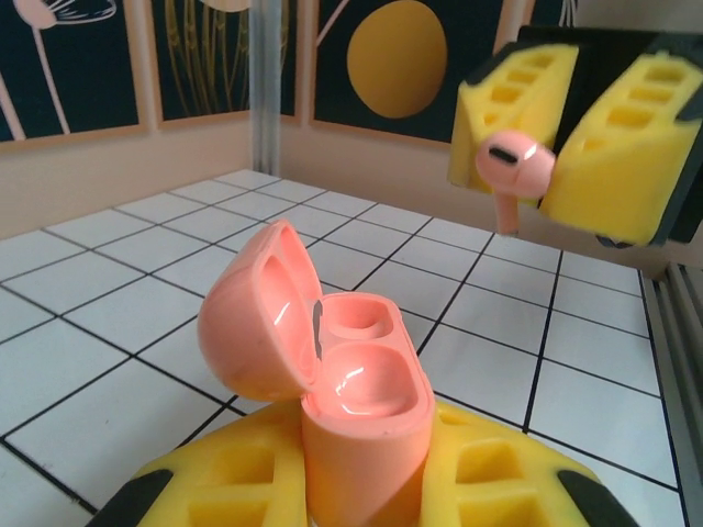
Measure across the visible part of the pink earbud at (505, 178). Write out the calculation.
Real size: about 1.8 cm
Edge pixels: (477, 156), (532, 198)
Size in pixels = sqrt((532 - 477)^2 + (198 - 156)^2) = 69 px
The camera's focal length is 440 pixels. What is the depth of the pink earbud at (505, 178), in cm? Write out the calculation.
Distance from the camera = focal length * real size / size in pixels = 440 * 1.8 / 69 = 11.5 cm
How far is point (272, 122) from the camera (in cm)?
85.4
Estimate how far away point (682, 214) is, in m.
0.156
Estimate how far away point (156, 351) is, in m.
0.365
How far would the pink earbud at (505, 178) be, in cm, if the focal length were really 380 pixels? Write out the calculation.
Distance from the camera = focal length * real size / size in pixels = 380 * 1.8 / 69 = 9.9 cm
